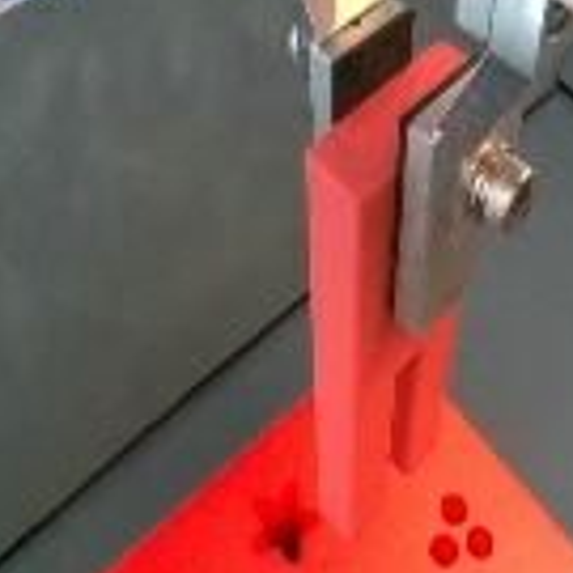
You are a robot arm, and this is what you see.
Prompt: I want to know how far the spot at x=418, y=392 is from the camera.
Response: 18.8 cm

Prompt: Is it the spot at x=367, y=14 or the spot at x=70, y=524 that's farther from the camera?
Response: The spot at x=70, y=524

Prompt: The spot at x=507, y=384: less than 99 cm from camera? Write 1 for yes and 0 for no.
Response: 1

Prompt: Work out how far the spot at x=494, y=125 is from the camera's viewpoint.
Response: 10.9 cm

